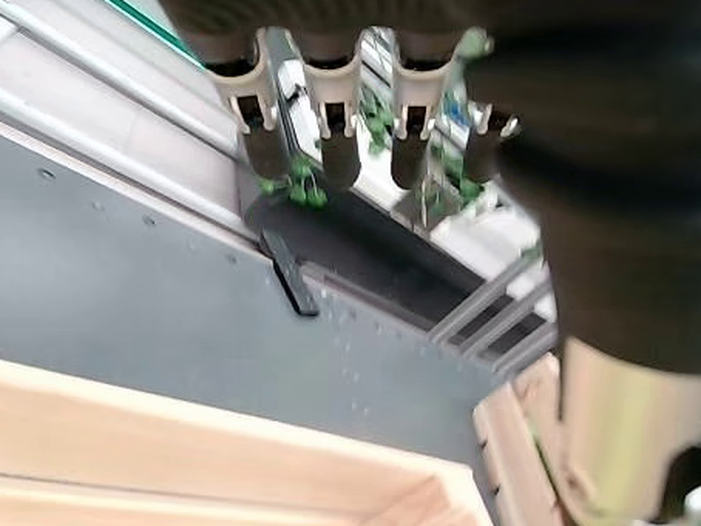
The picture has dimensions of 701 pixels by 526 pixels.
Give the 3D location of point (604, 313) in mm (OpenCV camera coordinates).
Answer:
(34, 7, 62)

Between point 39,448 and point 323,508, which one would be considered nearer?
point 39,448

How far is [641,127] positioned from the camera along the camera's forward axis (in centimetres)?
4.9

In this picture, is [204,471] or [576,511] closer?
[576,511]

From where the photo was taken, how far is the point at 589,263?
6.0 centimetres

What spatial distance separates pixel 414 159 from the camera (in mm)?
185

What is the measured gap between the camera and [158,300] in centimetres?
42.5

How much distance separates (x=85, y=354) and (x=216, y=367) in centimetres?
9.8

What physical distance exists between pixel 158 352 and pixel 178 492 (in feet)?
0.61

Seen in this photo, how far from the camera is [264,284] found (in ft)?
1.77

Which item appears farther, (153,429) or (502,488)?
(502,488)

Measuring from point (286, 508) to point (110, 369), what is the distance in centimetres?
17.7

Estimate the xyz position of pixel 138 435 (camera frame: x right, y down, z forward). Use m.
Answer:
(-0.081, 0.067, 0.186)

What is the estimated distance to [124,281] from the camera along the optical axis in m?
0.42

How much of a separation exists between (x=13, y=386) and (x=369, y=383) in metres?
0.40

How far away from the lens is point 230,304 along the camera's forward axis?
1.578 feet

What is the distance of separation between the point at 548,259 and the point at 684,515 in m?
0.05

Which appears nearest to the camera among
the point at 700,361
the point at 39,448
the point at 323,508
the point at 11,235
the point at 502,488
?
the point at 700,361

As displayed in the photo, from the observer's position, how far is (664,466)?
68 mm

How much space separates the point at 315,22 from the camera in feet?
0.25

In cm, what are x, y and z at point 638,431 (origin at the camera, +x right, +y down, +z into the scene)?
(4.3, 2.5, 6.7)

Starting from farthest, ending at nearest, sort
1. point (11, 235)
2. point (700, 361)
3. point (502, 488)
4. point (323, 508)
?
point (502, 488)
point (11, 235)
point (323, 508)
point (700, 361)

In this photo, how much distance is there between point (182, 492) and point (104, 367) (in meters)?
0.16
